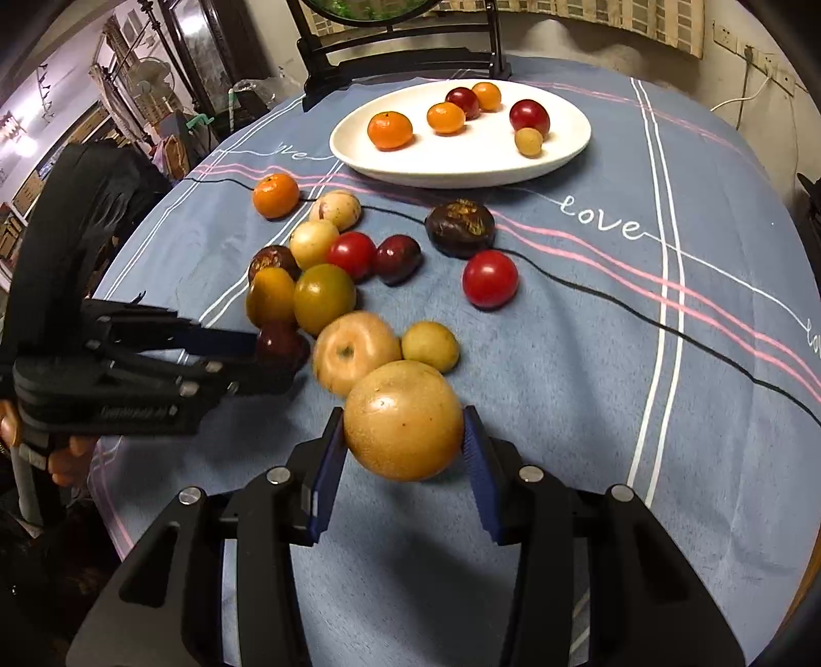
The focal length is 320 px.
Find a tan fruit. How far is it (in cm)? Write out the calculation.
Position in the image: (357, 344)
Endpoints: (315, 375), (388, 325)
Span in pixels = sqrt((388 - 315)^2 + (375 - 325)^2) = 88 px
Real span ≈ 4.5 cm
Depth = focal length * real span / span in pixels = 320 * 4.5 / 88 = 16.4 cm
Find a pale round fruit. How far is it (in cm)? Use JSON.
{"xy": [403, 422], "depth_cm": 10.1}
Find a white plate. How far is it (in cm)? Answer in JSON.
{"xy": [480, 156], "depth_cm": 24.3}
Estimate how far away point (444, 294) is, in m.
0.18
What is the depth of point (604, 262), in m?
0.17
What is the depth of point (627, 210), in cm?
18.2
